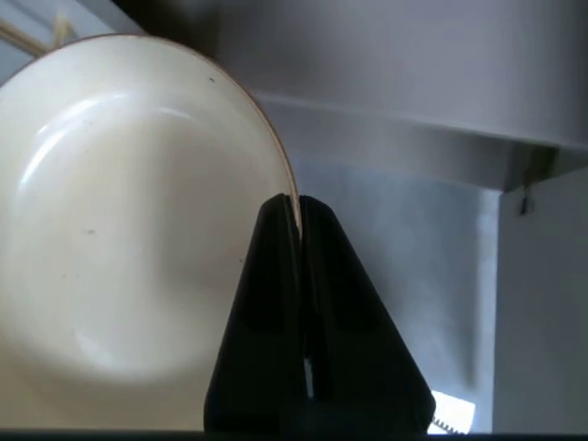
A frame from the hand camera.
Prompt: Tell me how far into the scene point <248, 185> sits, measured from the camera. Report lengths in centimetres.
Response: 14.8

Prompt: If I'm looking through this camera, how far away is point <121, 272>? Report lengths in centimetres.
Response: 16.1

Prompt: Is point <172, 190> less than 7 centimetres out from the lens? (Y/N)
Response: N

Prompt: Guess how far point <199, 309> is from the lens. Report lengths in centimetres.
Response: 15.5

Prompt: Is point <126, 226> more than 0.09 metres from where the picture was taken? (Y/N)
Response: Y

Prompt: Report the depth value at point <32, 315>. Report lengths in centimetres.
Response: 15.6

